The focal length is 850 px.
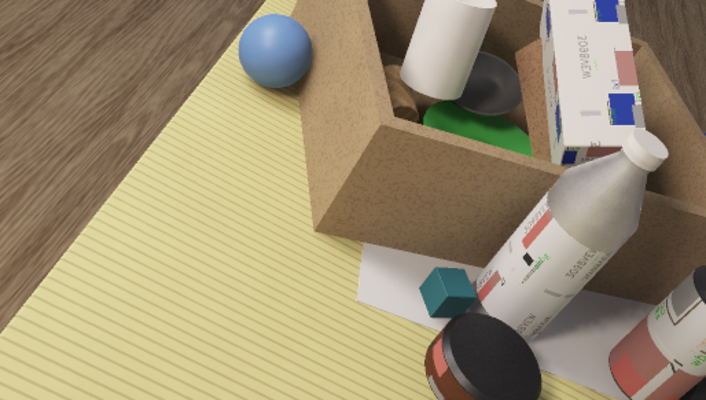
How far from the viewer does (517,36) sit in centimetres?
92.5

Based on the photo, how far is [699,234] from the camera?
0.752 m

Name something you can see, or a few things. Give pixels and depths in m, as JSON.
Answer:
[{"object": "box", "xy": [588, 69], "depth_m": 0.712}, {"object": "can", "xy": [482, 371], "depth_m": 0.610}, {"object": "cube", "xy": [447, 292], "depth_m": 0.661}]

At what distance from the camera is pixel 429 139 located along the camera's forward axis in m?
0.628

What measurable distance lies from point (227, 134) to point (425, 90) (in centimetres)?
19.9

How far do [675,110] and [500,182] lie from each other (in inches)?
12.68

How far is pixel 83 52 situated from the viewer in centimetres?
208.3

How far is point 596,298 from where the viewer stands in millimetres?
790

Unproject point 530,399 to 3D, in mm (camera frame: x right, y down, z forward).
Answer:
(127, 143, 612)

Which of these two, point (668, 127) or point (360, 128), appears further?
point (668, 127)

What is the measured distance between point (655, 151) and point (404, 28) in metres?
0.381

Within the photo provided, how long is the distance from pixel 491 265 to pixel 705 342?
0.176 metres

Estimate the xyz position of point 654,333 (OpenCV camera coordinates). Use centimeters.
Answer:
(24.4, 10.8, 68.3)

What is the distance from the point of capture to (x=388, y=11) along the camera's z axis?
34.77 inches

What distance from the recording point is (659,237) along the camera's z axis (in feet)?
2.452

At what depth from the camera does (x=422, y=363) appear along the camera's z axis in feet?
2.104

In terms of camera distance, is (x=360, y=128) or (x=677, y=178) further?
(x=677, y=178)
